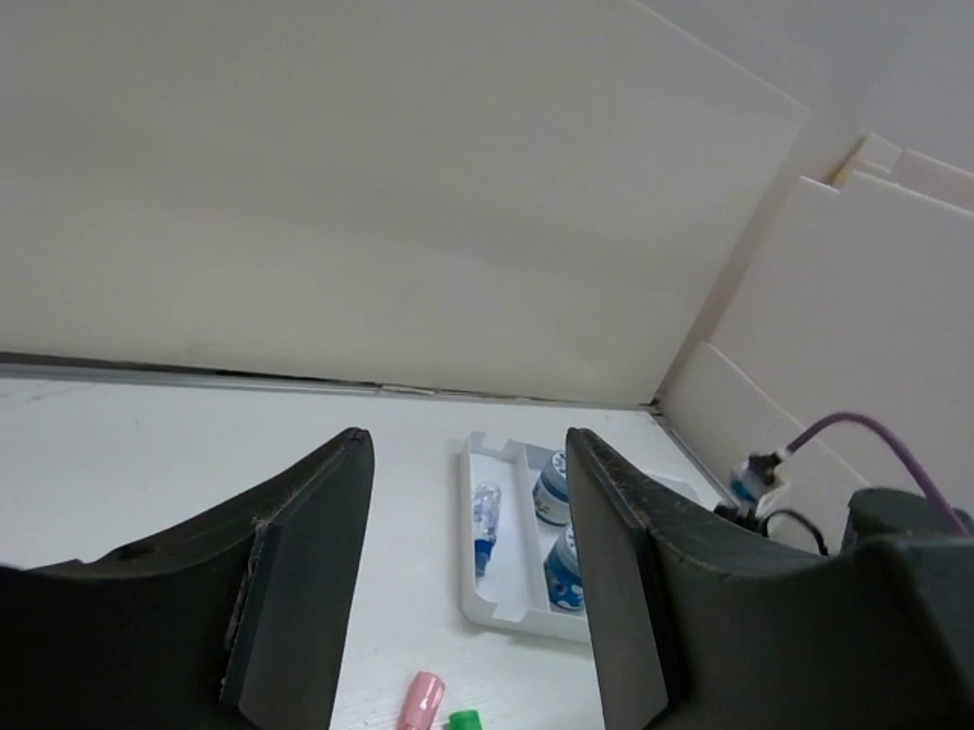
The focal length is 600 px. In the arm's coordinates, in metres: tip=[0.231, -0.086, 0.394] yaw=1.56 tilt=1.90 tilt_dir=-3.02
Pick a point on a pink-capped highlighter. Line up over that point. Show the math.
Pink-capped highlighter: at (423, 698)
Where the gripper would land: below the picture
Offset right in the picture ≈ 0.093 m
Offset up in the picture ≈ 0.164 m
Picture right, in the arm's axes = (cos(yaw), sin(yaw)) = (cos(1.56), sin(1.56)) = (0.011, 1.000)
Picture up, in the arm's axes = (-sin(yaw), cos(yaw)) = (-1.000, 0.011)
Move = offset right × picture right + offset up × picture up = 0.093 × (0.011, 1.000) + 0.164 × (-1.000, 0.011) = (-0.163, 0.095) m
Target = tip + move = (0.231, -0.086) + (-0.163, 0.095) = (0.068, 0.009) m
Length of the move = √((-0.163)² + 0.095²) = 0.189 m
Already lined up (within 0.02 m)? 0.189 ≥ 0.02, so no
